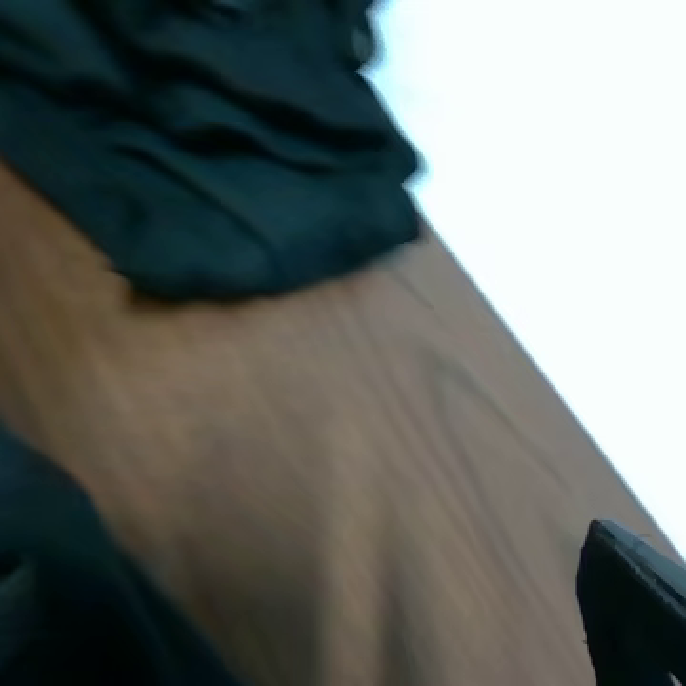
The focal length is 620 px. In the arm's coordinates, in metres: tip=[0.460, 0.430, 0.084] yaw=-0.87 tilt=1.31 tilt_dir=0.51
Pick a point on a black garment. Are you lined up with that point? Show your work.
Black garment: at (172, 155)
Spot straight below the gripper: below the image
Offset right in the image ≈ -0.042 m
Offset up in the image ≈ 0.161 m
Image right, in the arm's axes = (cos(yaw), sin(yaw)) = (cos(-0.87), sin(-0.87)) = (0.645, -0.764)
Image up, in the arm's axes = (-sin(yaw), cos(yaw)) = (0.764, 0.645)
Move = offset right * image right + offset up * image up = -0.042 * (0.645, -0.764) + 0.161 * (0.764, 0.645) = (0.096, 0.136) m
Goal = tip + move = (0.460, 0.430) + (0.096, 0.136) = (0.556, 0.566) m
Distance to move = sqrt(0.096^2 + 0.136^2) = 0.166 m
Lined up (within 0.02 m)? 0.166 >= 0.02, so no
